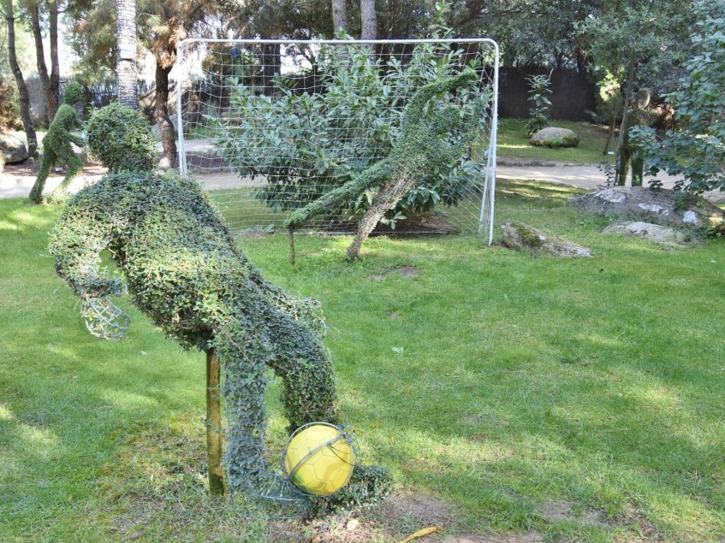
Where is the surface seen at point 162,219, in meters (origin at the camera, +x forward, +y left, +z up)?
(2.63, 0.83, 0.22)

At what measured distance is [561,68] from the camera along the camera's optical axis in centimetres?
2333

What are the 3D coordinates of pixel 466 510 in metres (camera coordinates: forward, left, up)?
(3.16, -0.52, -1.20)

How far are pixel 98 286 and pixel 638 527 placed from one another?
2.69m

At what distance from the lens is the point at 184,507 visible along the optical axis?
10.2ft

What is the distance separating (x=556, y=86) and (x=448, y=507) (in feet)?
75.7

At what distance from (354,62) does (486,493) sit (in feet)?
21.6

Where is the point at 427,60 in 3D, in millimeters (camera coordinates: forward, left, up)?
(8619, -885, 2875)

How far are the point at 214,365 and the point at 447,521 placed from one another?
4.45 feet

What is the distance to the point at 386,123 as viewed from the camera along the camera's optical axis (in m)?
8.32

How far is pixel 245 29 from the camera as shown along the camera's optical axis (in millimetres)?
14684

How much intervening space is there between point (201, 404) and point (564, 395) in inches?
97.1

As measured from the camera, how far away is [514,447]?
3.71m

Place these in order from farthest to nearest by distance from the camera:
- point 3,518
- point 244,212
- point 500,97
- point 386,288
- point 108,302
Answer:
point 500,97
point 244,212
point 386,288
point 3,518
point 108,302

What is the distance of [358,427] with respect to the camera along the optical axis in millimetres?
3921

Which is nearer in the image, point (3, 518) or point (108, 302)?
point (108, 302)

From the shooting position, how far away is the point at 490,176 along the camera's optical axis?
386 inches

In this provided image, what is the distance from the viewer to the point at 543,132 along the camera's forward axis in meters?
20.0

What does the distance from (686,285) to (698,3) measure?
527 cm

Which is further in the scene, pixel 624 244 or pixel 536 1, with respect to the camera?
pixel 536 1

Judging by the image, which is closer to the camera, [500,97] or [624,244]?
[624,244]

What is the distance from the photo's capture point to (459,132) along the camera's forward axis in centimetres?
866

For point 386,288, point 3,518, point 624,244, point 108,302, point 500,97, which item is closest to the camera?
point 108,302
